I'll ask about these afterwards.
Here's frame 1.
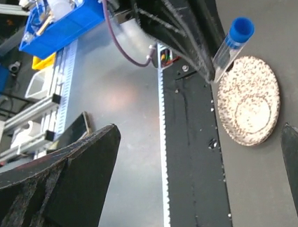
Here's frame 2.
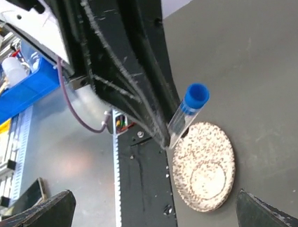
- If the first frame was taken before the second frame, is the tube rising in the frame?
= no
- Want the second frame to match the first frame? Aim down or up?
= down
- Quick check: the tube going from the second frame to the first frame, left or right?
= right
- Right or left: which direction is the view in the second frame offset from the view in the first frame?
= right
